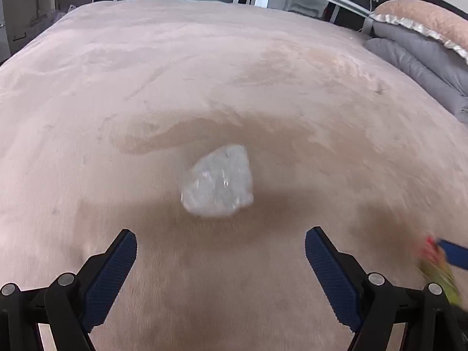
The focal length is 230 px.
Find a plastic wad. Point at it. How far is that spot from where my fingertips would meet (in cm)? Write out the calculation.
Where the fingertips would meet: pixel (222, 231), depth ≈ 13.1 cm
Plastic wad: pixel (218, 187), depth ≈ 15.6 cm
Ahead = object depth − fingertip depth = 15.6 − 13.1 = 2.5 cm
Right of the fingertips ≈ -0.3 cm
Down from the fingertips ≈ -2.4 cm
Distance = √(ahead² + right² + down²) = √(2.5² + (-0.3)² + (-2.4)²) = 3.5 cm
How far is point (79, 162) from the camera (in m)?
0.194
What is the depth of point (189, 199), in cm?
15.4
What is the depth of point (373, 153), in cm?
28.3
